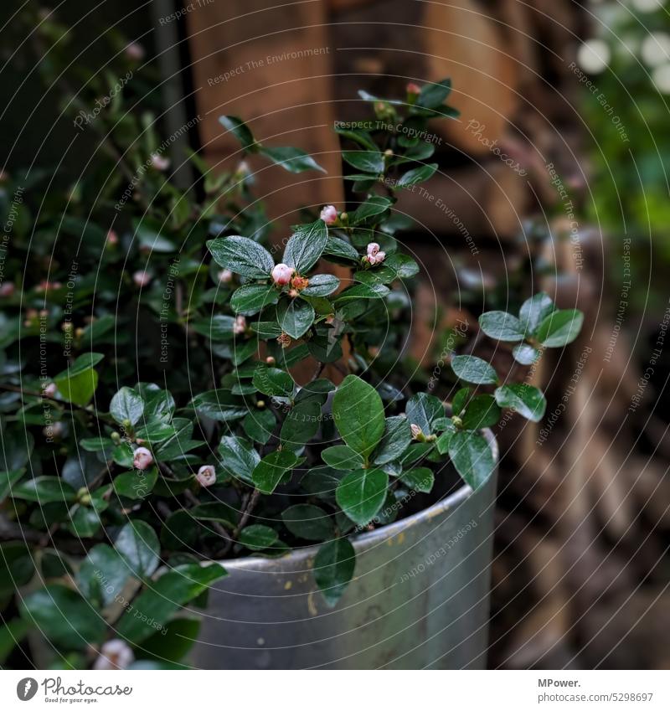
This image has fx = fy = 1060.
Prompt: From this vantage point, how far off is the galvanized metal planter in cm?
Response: 38.4 cm.

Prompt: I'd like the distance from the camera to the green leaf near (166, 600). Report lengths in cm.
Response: 31.8 cm.

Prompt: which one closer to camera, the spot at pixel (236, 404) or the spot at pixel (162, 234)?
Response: The spot at pixel (236, 404).

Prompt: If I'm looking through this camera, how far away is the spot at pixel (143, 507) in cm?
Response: 39.5 cm.

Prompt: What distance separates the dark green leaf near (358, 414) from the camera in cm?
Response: 34.6 cm.

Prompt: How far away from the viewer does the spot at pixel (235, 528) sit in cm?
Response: 37.1 cm.

